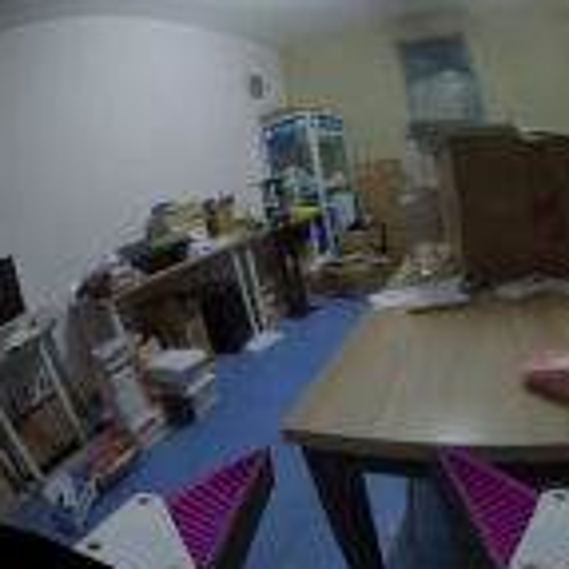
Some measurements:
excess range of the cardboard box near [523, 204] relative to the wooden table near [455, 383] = 0.2 metres
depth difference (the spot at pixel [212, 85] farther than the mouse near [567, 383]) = 2.8 metres
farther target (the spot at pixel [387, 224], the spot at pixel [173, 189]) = the spot at pixel [387, 224]
